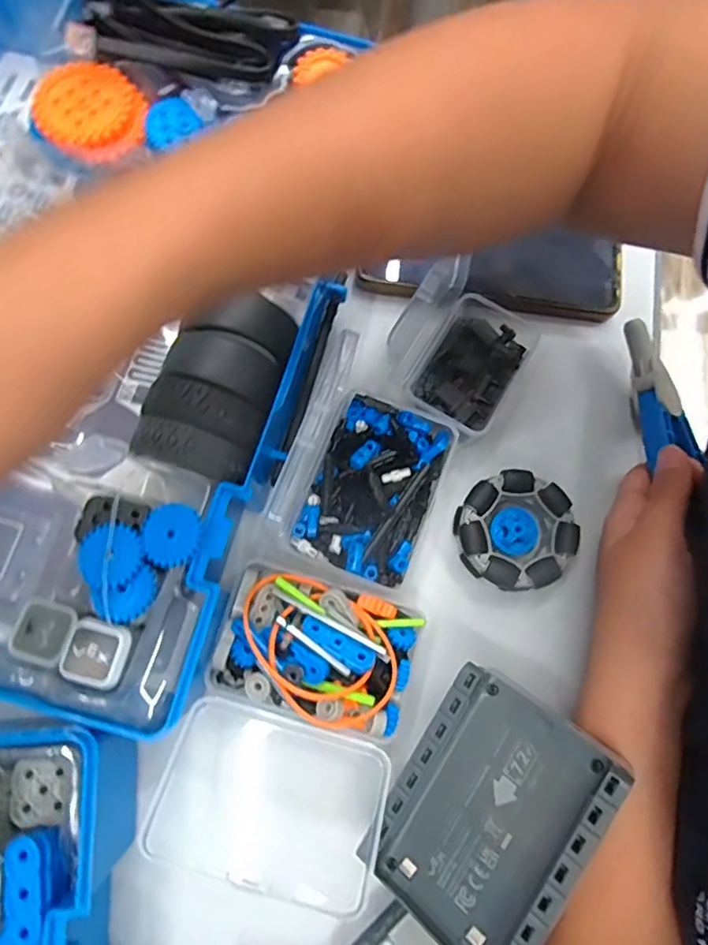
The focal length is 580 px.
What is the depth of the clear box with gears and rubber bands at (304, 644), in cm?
28.5
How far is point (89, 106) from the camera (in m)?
0.294
